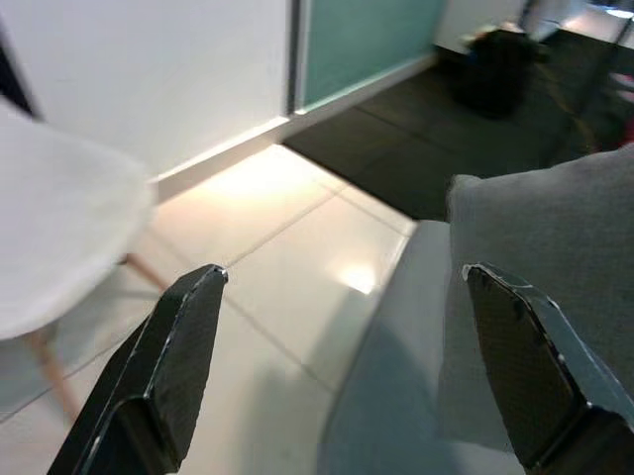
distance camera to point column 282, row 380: 0.92 m
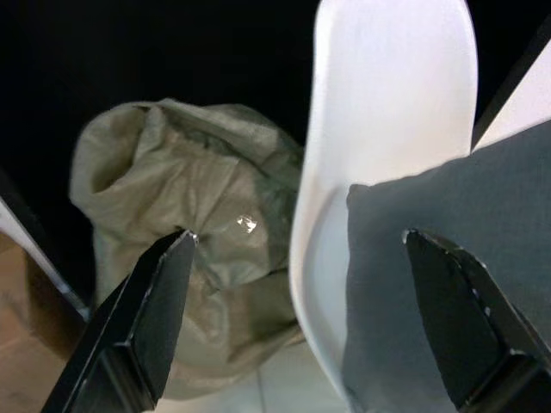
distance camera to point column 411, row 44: 0.44 m
